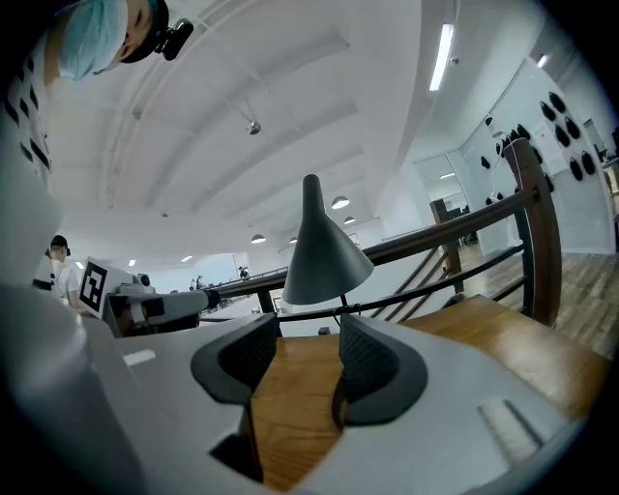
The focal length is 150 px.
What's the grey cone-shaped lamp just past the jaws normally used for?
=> Lighting up a desk or table.
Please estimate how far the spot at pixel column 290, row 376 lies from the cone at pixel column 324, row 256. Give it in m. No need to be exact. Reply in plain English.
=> The distance is about 0.4 m.
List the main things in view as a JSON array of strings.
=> ["grey cone-shaped lamp", "black gripper jaws", "wooden surface", "dark railing", "black-and-white square marker", "person in a face mask", "ceiling lights", "wood-look floor"]
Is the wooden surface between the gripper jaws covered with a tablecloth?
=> No, it's bare wood.
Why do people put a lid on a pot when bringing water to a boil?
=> It traps heat and steam so the water boils faster.
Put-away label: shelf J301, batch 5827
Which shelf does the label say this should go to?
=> J301
